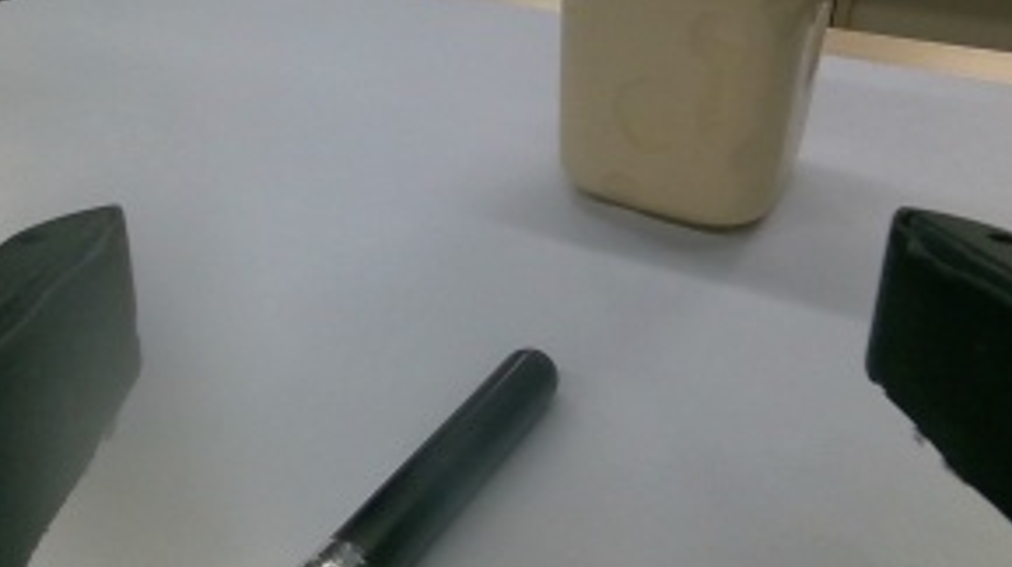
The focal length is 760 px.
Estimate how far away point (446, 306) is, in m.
0.25
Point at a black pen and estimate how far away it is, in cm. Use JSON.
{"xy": [358, 565], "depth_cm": 16.1}
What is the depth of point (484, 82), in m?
0.40
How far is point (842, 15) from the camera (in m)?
1.41
